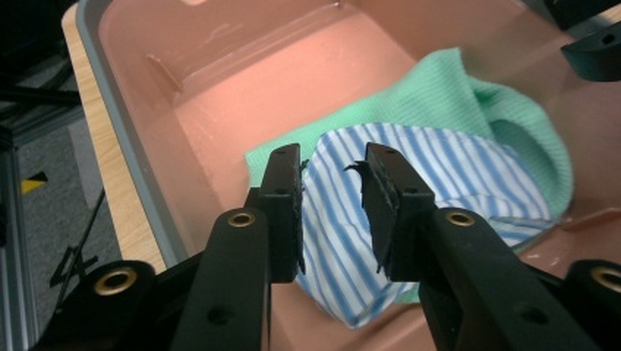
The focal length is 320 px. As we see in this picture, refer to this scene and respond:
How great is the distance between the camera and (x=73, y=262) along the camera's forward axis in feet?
2.90

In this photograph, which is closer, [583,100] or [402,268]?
[402,268]

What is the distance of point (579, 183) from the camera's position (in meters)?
0.17

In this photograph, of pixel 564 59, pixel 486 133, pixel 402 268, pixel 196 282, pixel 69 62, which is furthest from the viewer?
pixel 69 62

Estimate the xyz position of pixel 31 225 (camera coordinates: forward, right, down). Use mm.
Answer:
(947, -839, 151)

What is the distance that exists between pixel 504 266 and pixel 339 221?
4.06 inches

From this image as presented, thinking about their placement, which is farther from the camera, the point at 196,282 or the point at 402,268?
the point at 402,268

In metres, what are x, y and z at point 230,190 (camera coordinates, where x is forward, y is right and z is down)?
(0.211, -0.053, 0.010)

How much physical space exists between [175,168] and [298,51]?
143mm

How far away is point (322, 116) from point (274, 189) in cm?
15.1

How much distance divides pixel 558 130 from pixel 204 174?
0.21 metres

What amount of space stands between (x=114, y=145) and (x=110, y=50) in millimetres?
88

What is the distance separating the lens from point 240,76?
0.25m

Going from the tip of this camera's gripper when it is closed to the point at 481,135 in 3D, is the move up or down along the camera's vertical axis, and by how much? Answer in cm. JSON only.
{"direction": "up", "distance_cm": 2.6}

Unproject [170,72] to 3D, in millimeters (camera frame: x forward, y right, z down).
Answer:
(238, -105, -78)

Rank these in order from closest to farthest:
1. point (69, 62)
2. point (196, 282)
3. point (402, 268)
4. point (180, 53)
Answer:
point (196, 282)
point (402, 268)
point (180, 53)
point (69, 62)

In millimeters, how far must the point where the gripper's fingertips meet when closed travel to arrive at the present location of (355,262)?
54

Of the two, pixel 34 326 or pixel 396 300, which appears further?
pixel 34 326

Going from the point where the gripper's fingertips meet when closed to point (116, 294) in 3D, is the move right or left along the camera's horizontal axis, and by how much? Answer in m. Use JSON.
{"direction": "left", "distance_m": 0.044}

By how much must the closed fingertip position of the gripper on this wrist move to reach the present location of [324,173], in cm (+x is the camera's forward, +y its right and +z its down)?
(6.6, -0.2, -0.3)

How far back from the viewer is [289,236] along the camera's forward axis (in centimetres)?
8.4

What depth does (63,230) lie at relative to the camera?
0.93 metres

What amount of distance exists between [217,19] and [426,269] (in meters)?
0.23

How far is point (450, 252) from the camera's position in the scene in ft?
0.22

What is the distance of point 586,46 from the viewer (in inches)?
4.13

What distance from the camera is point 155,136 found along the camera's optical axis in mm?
165

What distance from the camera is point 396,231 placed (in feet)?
0.28
